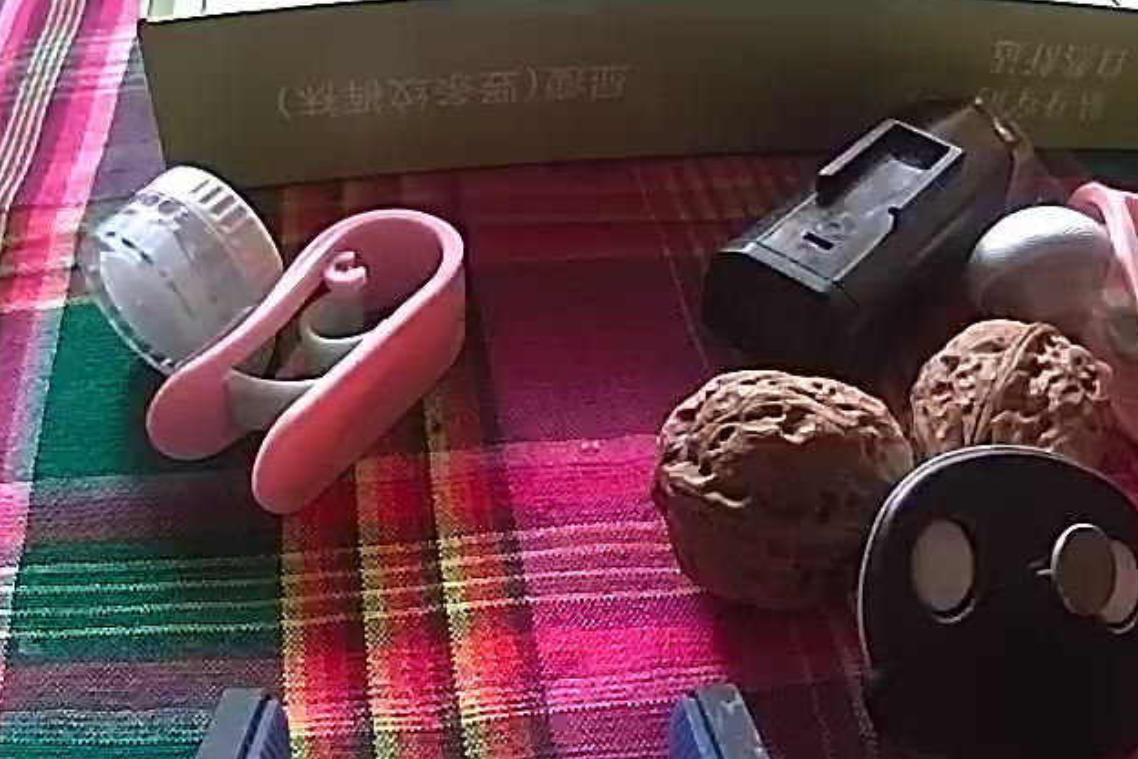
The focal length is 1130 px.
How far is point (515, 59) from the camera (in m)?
0.179
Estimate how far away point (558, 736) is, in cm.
12.8
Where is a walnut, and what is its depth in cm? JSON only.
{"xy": [777, 469], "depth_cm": 12.3}
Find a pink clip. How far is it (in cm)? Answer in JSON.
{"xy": [413, 305], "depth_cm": 15.0}
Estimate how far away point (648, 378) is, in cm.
16.5
